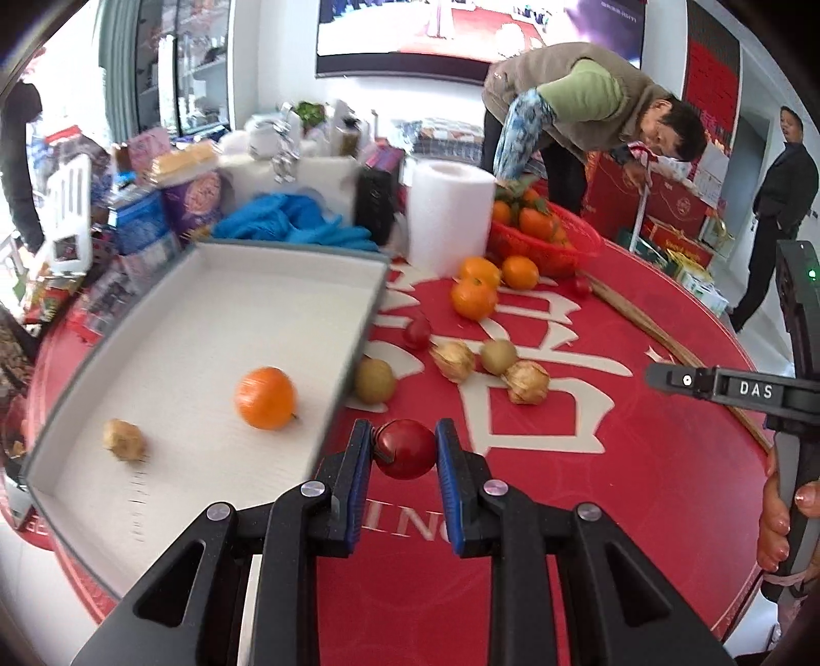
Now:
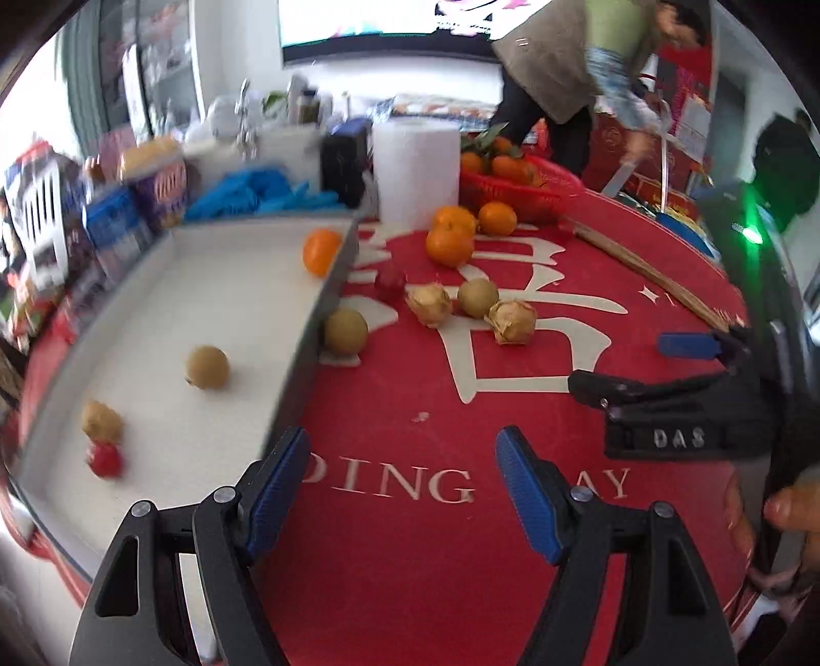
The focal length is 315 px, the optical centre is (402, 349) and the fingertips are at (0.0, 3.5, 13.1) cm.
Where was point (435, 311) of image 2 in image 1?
[459, 369]
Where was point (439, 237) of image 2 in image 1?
[467, 291]
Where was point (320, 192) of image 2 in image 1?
[352, 227]
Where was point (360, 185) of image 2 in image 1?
[391, 220]
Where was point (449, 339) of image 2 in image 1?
[469, 395]
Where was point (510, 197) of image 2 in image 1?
[534, 252]
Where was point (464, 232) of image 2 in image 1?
[489, 286]
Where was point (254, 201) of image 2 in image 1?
[286, 226]
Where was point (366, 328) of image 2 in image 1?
[392, 377]
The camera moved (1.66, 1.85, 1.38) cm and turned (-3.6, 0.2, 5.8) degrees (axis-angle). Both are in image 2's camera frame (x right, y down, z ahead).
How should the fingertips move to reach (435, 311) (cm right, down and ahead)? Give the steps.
In image 1: (459, 369)
Lens distortion: small
Without the rotation = (459, 369) rotated by (3.6, -0.2, -5.8) degrees = (459, 343)
Disparity in y = 343 − 311 = 32 px
Pixels from centre = 343 − 349 = -6 px
Depth = (focal length × move down − pixels from centre × move ahead) ÷ disparity = (315 × 1.85 − (-6) × 1.38) ÷ 32 = (582.75 − (-8.28)) ÷ 32 = 591.03 ÷ 32 = 18.5 cm
Right of the camera = (x − centre x) × depth ÷ focal length = (435 − 402) × 18.5 ÷ 315 = 1.9 cm
Down from the camera = (y − centre y) × depth ÷ focal length = (311 − 349) × 18.5 ÷ 315 = -2.2 cm
From the fingertips = (right, down, depth) − fingertips = (1.9, -2.2, 18.5) − (0.0, 3.5, 13.1) = (1.9, -5.7, 5.4) cm
Between the fingers? no
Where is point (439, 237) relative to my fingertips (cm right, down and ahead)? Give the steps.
In image 1: (467, 291)
Lens distortion: too large to triangulate
Estimated depth ≈ 22.6 cm
Right of the camera ≈ 2.8 cm
Down from the camera ≈ -8.4 cm
From the fingertips = (right, down, depth) − fingertips = (2.8, -8.4, 22.6) − (0.0, 3.5, 13.1) = (2.8, -11.9, 9.5) cm
Between the fingers? no
